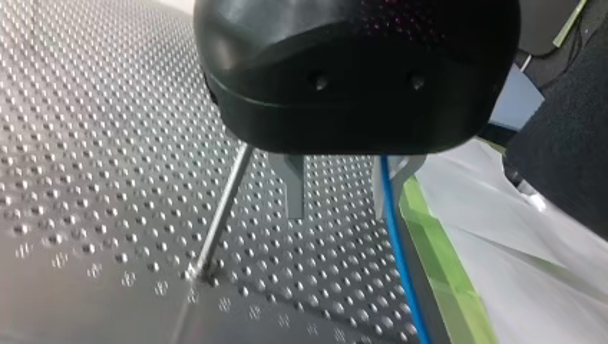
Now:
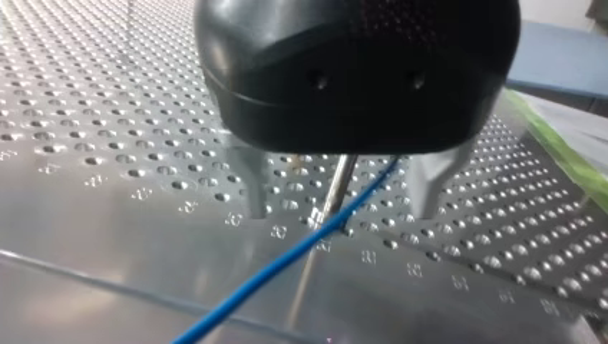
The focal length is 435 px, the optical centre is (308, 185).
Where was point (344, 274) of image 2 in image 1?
[204, 320]
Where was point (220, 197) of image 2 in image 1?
[119, 258]
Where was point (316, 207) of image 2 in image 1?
[191, 262]
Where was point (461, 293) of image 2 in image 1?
[283, 328]
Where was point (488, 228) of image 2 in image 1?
[320, 270]
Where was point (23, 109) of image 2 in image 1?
out of view
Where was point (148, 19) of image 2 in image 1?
[58, 31]
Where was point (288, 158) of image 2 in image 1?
[178, 211]
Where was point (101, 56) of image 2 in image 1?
[14, 95]
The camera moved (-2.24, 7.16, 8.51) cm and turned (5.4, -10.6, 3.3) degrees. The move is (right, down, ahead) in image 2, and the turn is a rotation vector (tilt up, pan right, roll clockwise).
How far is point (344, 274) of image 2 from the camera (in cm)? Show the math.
Same point in image 1: (204, 320)
Lens distortion: small
Without the rotation = (204, 320) rotated by (-5.4, 10.6, -3.3) degrees = (293, 366)
Shift in y = 366 - 274 = 92 px
Pixels from centre = 366 - 185 = 181 px
Depth = (focal length * move down - pixels from centre * move ahead) / shift = (435 * 7.16 - 181 * 8.51) / 92 = (3114.6 - 1540.31) / 92 = 1574.29 / 92 = 17.1 cm
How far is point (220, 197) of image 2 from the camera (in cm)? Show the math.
Same point in image 1: (119, 258)
Lens distortion: small
Without the rotation = (119, 258) rotated by (-5.4, 10.6, -3.3) degrees = (211, 304)
Shift in y = 304 - 197 = 107 px
Pixels from centre = 304 - 185 = 119 px
Depth = (focal length * move down - pixels from centre * move ahead) / shift = (435 * 7.16 - 119 * 8.51) / 107 = (3114.6 - 1012.69) / 107 = 2101.91 / 107 = 19.6 cm
